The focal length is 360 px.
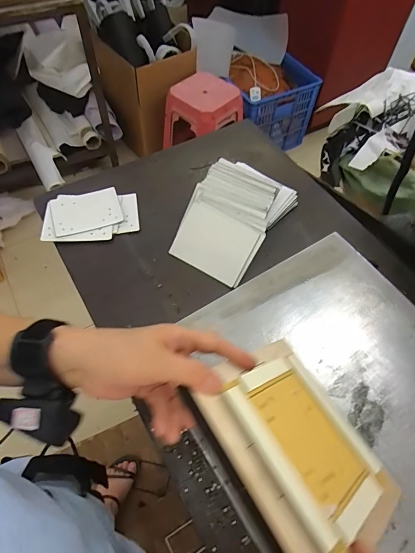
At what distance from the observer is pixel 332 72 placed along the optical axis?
6.180ft

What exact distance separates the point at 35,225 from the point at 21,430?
167.5 cm

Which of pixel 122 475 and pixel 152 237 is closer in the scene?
pixel 152 237

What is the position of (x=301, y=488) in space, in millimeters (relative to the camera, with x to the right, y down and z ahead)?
(72, 162, 272)

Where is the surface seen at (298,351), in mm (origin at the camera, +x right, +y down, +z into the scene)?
(107, 88, 417)

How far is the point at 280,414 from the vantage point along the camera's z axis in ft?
1.012

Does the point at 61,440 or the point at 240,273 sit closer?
the point at 61,440

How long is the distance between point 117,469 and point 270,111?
1790mm

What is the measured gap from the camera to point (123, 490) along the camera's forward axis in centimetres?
111.2

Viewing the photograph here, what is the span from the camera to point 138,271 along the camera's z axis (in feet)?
1.670

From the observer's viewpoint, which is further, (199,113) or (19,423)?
(199,113)

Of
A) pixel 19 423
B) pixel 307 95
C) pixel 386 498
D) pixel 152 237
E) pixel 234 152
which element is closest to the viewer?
pixel 19 423

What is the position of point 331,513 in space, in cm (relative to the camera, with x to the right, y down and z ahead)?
(9.3, 17.6, 26.5)

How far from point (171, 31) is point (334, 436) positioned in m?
2.003

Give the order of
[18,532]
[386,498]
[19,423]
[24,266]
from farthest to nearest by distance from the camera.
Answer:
1. [24,266]
2. [386,498]
3. [19,423]
4. [18,532]

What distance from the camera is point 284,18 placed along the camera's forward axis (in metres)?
1.943

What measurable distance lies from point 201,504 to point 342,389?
0.633 feet

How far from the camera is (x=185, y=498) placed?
36.5 cm

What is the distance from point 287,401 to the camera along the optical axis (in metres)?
0.325

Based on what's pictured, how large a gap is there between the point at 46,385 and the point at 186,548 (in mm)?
1056

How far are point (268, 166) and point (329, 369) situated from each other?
376mm

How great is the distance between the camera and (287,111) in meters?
1.946

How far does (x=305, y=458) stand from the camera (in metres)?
0.291
